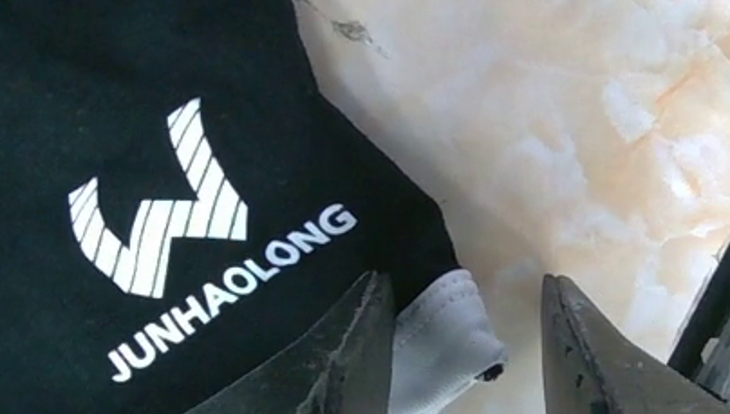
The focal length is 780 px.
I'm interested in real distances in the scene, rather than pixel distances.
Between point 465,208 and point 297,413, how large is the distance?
0.251ft

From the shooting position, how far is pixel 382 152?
0.509 feet

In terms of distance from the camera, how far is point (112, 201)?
6.13 inches

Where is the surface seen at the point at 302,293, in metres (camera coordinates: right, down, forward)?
(-0.011, 0.016, 0.148)

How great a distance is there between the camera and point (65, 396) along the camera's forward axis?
15.8cm

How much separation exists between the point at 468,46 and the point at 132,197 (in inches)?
2.78

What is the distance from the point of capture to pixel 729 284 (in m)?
0.146

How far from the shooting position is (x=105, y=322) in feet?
0.512

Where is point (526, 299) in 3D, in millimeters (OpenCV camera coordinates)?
(32, 18, 151)

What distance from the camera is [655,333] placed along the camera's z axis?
147mm

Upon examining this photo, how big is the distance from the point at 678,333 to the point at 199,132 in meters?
0.100

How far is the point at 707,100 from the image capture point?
0.473ft

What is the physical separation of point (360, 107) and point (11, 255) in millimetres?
73

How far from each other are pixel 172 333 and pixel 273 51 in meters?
0.057

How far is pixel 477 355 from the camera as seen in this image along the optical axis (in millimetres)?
144

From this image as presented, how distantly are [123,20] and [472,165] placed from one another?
7.3 cm

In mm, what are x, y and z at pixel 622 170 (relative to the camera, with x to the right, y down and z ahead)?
(50, -7, 147)

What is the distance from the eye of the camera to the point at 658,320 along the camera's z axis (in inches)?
5.79
